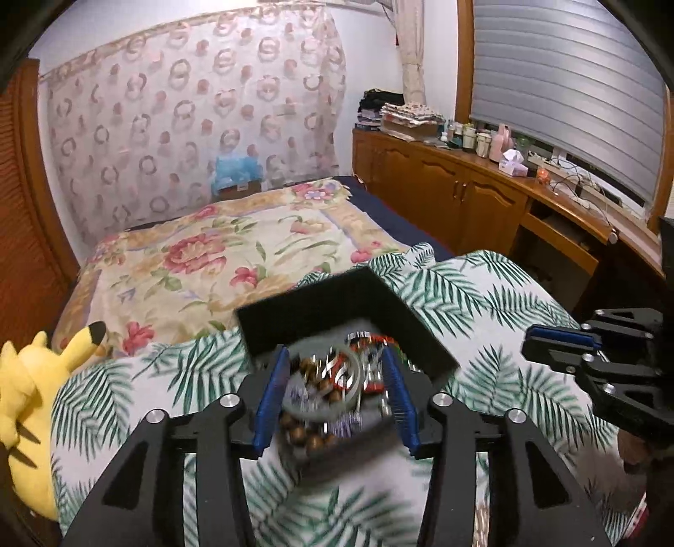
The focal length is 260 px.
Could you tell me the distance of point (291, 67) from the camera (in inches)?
53.08

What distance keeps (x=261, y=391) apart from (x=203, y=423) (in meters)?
0.027

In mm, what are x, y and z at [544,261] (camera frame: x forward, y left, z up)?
(1156, -1212, 149)

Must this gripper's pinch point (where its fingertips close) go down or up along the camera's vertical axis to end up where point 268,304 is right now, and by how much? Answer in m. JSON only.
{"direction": "up", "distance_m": 0.020}

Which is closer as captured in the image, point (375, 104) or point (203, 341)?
point (203, 341)

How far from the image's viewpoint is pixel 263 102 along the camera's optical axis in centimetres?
146.4

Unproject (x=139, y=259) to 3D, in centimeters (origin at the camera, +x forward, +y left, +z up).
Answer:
(85.0, 82.7, 11.4)

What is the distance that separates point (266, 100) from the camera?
146.7 centimetres

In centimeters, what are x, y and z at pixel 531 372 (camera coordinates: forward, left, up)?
(20.7, -20.6, -9.1)

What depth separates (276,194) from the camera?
1.235 metres

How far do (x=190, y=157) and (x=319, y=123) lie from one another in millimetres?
1006

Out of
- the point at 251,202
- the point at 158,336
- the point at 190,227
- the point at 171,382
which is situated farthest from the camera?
the point at 251,202

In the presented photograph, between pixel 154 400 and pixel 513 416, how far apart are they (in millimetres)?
267

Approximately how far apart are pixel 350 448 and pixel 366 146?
2.081m

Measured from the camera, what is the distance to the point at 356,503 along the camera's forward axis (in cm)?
13.5

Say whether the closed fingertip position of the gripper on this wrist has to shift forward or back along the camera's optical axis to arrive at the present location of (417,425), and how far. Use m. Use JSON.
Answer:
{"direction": "back", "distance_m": 0.061}

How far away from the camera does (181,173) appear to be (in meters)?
1.492

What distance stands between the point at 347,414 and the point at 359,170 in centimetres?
216.8

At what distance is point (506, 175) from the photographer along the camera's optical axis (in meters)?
0.974

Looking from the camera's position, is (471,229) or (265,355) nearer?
(265,355)

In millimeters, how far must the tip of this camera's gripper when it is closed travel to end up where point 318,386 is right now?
79

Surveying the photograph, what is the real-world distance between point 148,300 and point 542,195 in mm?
1580

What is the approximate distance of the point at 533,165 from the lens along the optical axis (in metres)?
1.036

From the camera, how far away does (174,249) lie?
2.965ft

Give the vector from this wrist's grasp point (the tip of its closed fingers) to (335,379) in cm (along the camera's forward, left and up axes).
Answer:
(6.3, 0.1, -3.8)

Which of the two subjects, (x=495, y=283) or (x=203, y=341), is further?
(x=495, y=283)

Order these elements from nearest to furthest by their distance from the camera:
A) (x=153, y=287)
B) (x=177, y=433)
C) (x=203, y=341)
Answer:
1. (x=177, y=433)
2. (x=203, y=341)
3. (x=153, y=287)
